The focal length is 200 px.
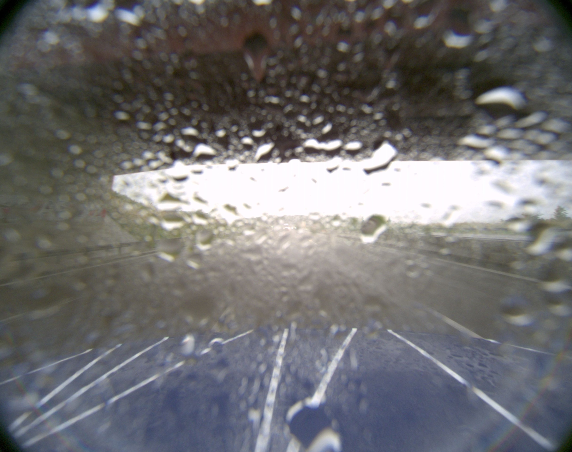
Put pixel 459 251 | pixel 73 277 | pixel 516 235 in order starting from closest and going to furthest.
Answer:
pixel 73 277 → pixel 459 251 → pixel 516 235

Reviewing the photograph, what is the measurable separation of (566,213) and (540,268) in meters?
51.9

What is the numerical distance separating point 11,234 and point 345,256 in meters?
18.2

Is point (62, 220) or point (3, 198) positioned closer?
point (3, 198)

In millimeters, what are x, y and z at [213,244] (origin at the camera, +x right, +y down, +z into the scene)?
(-7705, 1655, 20943)

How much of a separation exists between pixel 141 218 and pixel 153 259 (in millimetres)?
14116

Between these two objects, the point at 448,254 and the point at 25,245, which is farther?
the point at 25,245

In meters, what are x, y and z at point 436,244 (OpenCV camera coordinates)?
(7.39, 0.80, 9.94)

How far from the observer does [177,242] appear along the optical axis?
20875 mm

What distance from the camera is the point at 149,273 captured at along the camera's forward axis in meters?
7.94

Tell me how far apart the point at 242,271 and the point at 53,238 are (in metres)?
14.1

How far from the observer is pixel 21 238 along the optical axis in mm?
11331

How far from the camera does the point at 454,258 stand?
863cm

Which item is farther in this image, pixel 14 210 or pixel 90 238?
pixel 90 238

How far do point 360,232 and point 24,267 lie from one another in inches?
900

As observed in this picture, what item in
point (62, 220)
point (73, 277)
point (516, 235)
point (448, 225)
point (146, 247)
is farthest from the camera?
point (448, 225)

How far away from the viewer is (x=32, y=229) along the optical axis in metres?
12.4

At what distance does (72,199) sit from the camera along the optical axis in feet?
46.9

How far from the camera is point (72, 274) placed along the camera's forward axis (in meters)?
8.07

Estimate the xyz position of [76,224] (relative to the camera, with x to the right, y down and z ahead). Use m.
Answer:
(-15.81, -0.30, 15.04)

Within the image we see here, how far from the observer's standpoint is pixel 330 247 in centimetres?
1433

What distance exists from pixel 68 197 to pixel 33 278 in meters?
9.73

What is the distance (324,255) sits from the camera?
35.1ft
